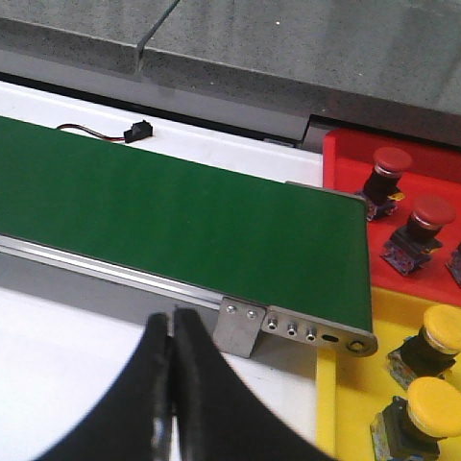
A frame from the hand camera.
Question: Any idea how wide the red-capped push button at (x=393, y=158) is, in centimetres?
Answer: About 3.6 cm across.

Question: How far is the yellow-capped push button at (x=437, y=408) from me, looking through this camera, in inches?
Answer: About 11.5 in from the camera.

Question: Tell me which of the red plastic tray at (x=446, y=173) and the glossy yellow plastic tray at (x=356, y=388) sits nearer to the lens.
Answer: The glossy yellow plastic tray is closest.

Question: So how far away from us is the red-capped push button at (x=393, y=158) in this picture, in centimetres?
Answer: 48.3 cm.

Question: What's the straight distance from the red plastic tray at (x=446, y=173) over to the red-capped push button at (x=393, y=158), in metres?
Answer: About 0.152 m.

